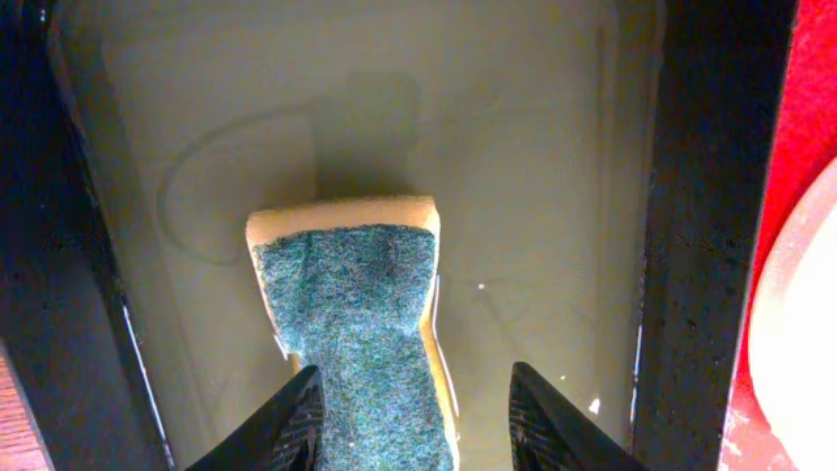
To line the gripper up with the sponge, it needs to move 1.5 centimetres left.
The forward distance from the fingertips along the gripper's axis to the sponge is 2.5 centimetres.
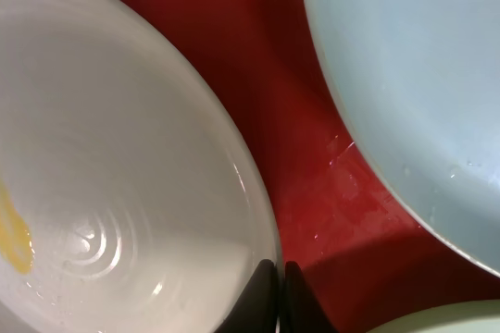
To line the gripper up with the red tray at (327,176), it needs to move 1.7 centimetres right.
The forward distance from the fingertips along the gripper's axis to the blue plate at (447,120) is 0.8 centimetres.
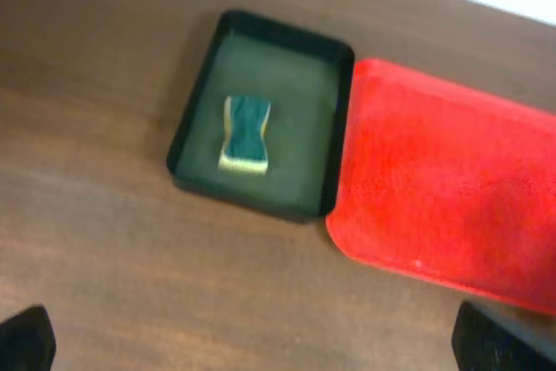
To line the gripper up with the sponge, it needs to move 1.3 centimetres left.
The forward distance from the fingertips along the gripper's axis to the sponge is 37.0 centimetres.
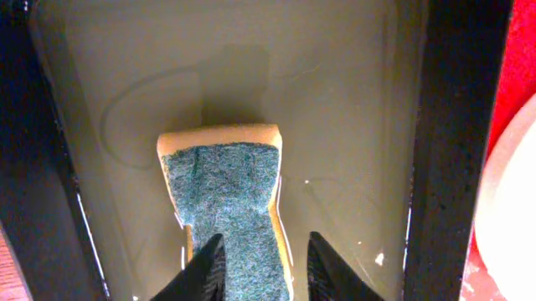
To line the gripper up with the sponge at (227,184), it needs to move 1.6 centimetres left.
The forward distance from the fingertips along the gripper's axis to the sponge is 2.5 centimetres.
